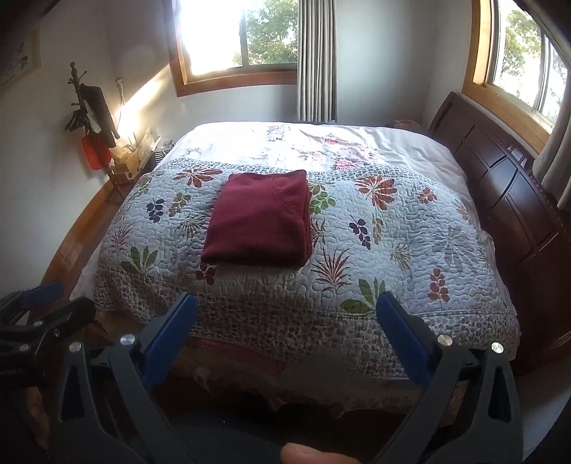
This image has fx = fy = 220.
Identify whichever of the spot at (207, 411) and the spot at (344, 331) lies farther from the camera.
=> The spot at (207, 411).
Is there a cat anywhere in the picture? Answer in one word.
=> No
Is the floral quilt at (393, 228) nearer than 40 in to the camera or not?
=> Yes.
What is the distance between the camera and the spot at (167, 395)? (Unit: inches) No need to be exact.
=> About 30 in.
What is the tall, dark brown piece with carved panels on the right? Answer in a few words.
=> A wooden headboard
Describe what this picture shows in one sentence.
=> A robot's two gripper arms reach toward a bed with a floral cover and a folded maroon cloth on it, in a bright room with windows.
